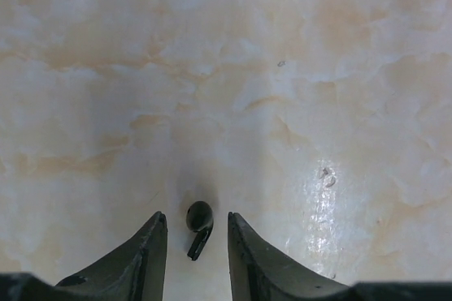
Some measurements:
Q1. How deep is the black earbud at pixel <200, 216> relative to the fingertips, in the gripper's pointing direction in millimetres? Return JSON.
A1. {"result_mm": 5}

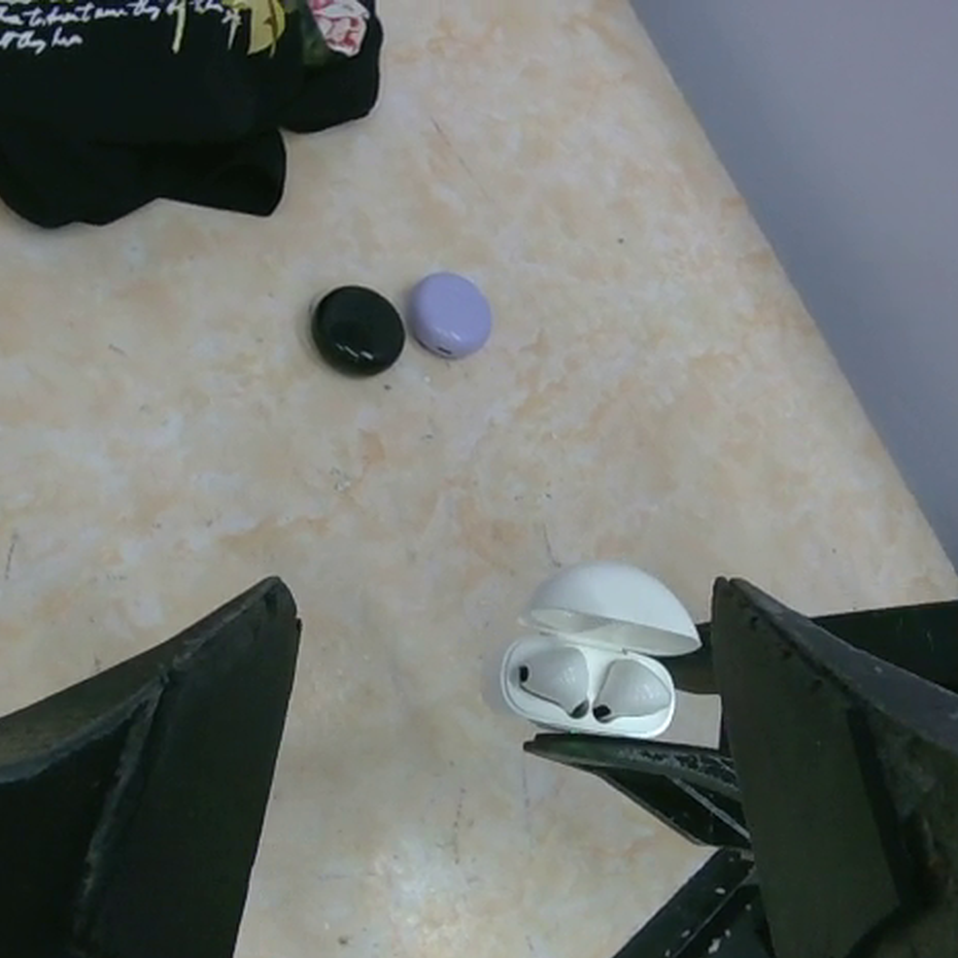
Q2. How deep is the black puck at pixel <355, 320> relative to the fingertips, in the gripper's pointing direction in millimetres? Return JSON.
A2. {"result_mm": 250}

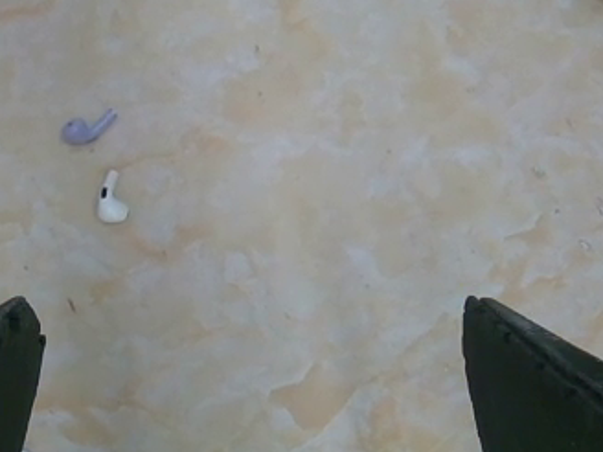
Q3. How deep is the lavender earbud at pixel <78, 133> relative to the fingertips, in the gripper's pointing direction in millimetres? Return JSON.
A3. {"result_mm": 225}

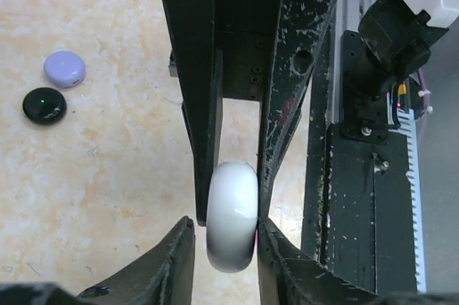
Q4. How deep is the black puck at pixel <45, 106> relative to the fingertips, in the gripper's pointing direction in millimetres? Return JSON.
A4. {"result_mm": 248}

